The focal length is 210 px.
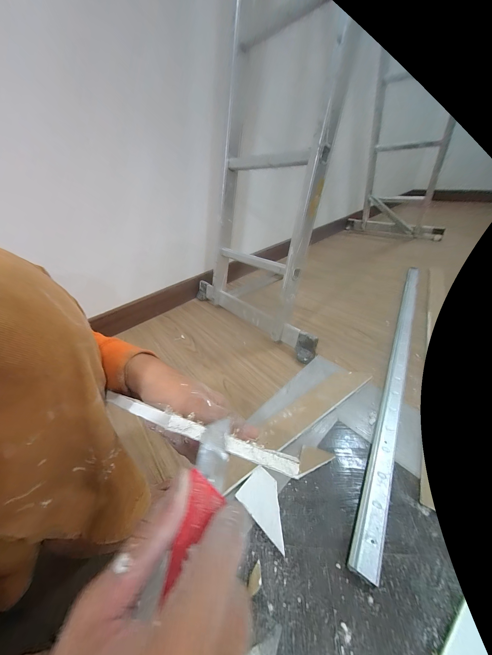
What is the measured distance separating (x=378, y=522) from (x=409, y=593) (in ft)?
0.250

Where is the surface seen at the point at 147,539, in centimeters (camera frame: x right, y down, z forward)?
(-5.0, 10.8, 10.7)

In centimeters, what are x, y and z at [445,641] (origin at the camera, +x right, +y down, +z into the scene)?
(25.4, 40.2, 26.8)

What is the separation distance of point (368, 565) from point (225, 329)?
693mm

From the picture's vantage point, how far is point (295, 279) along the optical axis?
25.11 inches

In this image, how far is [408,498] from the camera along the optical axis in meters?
0.381

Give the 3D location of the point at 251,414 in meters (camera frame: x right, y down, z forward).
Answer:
(0.015, 0.222, 0.535)

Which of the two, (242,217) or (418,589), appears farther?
(242,217)

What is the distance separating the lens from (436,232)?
1.351 meters

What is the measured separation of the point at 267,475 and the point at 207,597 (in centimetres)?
38.3

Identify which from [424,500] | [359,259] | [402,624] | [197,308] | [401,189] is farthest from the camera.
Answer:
[401,189]

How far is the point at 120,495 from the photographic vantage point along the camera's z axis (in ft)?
0.778

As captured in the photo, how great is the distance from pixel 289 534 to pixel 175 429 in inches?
14.62

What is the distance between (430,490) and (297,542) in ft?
0.856

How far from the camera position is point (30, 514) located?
189mm

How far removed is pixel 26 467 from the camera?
0.160 meters

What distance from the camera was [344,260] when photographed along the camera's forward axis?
4.111 feet

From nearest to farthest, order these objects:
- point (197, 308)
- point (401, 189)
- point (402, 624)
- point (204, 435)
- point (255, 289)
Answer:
point (204, 435), point (402, 624), point (255, 289), point (197, 308), point (401, 189)

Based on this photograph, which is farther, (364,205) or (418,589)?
(364,205)

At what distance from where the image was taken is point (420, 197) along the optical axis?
1.329 metres

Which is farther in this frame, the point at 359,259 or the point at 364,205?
the point at 364,205

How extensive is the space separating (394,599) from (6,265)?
0.583 meters

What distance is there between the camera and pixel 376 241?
155.2cm
